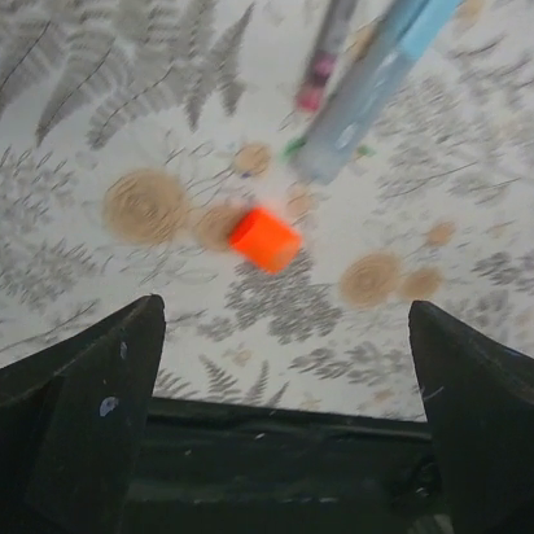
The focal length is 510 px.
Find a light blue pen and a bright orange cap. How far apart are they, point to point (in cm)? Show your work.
Light blue pen: pixel (427, 3), depth ~ 22.9 cm
Bright orange cap: pixel (263, 237), depth ~ 26.3 cm
Difference in the image plane ~ 13.0 cm
Depth difference = 26.3 - 22.9 = 3.4 cm
Total distance = sqrt(difference in the image plane**2 + depth difference**2) = sqrt(13.0**2 + 3.4**2) = 13.4 cm
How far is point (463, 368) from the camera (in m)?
0.101
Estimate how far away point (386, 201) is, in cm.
29.7
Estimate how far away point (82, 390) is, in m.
0.092
